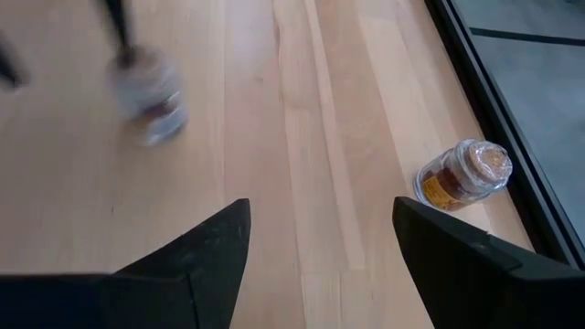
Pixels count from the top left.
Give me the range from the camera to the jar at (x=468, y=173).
approximately 19.7 cm
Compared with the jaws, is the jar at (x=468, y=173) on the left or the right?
right
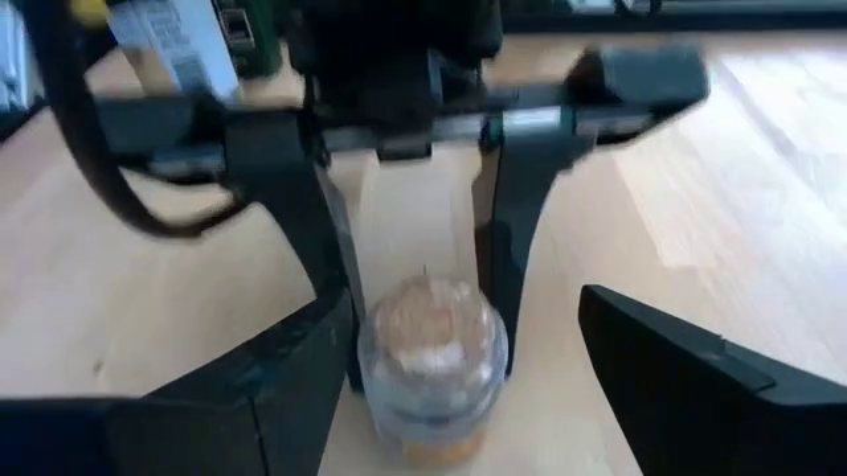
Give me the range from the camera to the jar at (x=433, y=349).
approximately 10.7 cm
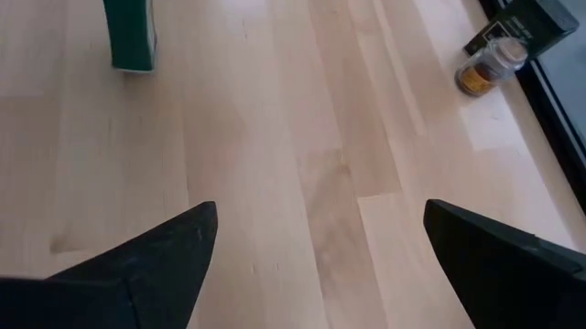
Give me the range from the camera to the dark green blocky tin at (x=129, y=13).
approximately 20.8 cm
